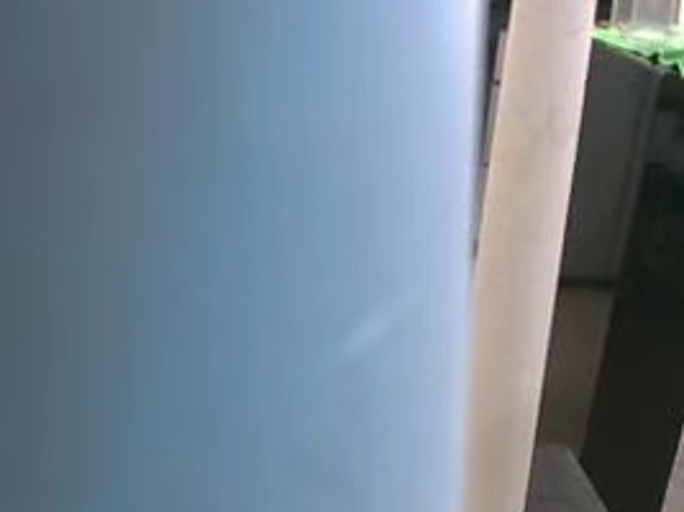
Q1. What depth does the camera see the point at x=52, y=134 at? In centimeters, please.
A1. Roughly 7.8 centimeters from the viewpoint.

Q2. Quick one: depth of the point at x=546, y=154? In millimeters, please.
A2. Maybe 399 millimeters.

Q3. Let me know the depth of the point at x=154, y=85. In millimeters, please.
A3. The depth is 81 millimeters.

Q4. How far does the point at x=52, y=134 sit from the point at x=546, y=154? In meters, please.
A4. My estimate is 0.337 meters.

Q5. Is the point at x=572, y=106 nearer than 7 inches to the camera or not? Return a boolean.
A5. false

